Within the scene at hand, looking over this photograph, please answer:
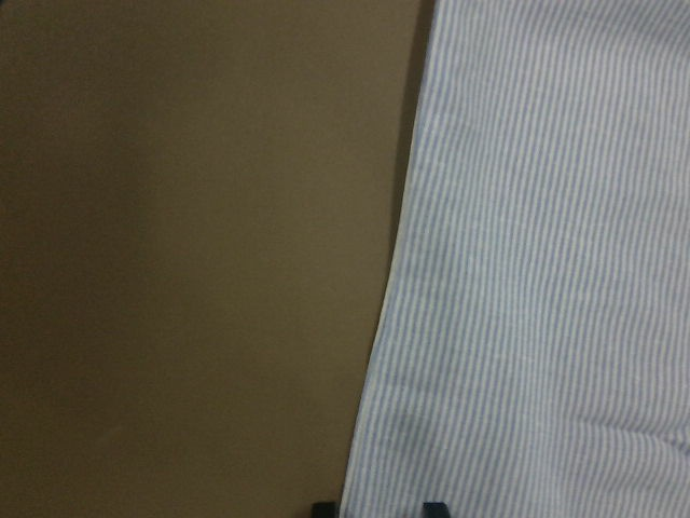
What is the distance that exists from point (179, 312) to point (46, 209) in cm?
5.0

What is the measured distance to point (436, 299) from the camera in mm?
156

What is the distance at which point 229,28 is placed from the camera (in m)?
0.158

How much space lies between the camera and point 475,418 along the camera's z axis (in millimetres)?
152

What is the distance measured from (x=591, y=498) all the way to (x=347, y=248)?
111mm

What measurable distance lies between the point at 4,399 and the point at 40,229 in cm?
5.1

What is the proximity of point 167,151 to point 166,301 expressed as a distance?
46mm

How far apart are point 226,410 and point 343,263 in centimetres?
5.7

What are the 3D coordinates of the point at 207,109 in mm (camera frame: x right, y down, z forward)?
(-43, -47, 155)

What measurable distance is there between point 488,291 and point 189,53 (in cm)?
12.0

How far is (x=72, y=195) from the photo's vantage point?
0.151 m

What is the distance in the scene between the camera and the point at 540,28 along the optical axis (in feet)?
0.546

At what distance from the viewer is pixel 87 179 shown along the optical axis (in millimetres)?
152

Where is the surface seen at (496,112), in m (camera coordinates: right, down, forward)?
(0.050, -0.049, 0.165)

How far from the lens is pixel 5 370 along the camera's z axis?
5.76 inches

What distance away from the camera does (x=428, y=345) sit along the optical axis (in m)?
0.154

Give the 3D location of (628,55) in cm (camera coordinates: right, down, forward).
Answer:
(9.6, -7.0, 16.9)

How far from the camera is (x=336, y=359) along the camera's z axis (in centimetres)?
15.5
